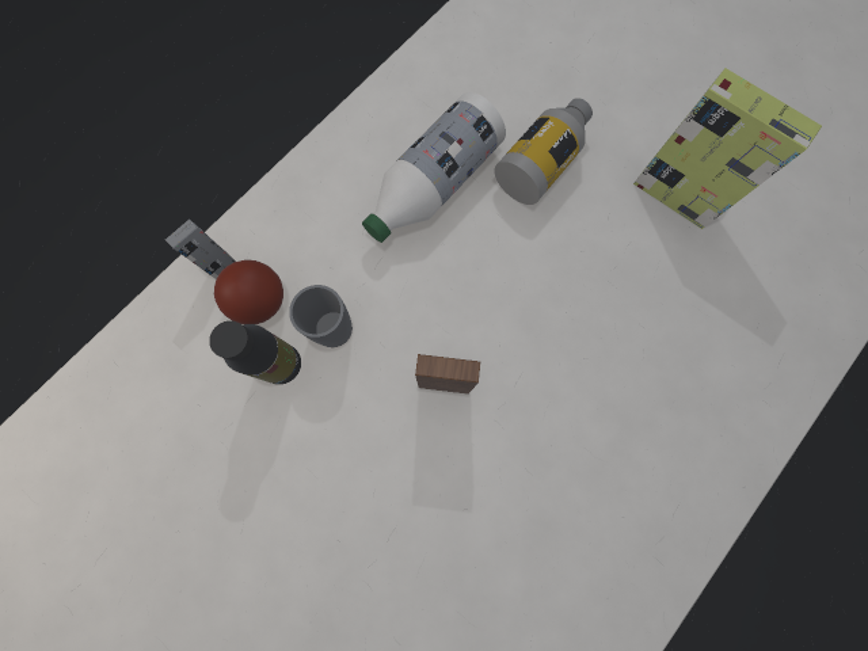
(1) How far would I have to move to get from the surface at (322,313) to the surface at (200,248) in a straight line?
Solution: 13.4 cm
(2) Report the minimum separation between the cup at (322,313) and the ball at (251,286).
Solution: 2.9 cm
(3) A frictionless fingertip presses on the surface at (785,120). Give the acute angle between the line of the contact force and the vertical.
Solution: 0 degrees
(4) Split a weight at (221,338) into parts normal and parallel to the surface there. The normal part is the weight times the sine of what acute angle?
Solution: 90 degrees
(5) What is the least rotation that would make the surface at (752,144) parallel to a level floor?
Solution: 90 degrees
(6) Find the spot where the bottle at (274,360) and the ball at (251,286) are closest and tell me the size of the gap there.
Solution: 1.8 cm
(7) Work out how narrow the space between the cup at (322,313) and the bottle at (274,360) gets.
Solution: 1.9 cm
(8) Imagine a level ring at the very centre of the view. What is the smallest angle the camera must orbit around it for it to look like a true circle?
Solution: 13 degrees
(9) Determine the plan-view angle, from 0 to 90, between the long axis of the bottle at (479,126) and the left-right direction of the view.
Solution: 49 degrees
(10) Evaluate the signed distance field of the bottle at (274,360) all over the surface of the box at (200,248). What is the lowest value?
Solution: 10.0 cm
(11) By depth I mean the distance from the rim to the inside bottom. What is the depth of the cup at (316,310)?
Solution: 7.4 cm
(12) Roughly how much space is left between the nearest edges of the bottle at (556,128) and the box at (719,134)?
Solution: 7.1 cm
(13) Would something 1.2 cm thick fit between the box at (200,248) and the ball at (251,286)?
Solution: yes
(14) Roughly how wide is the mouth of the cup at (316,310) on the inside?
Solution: 4.4 cm
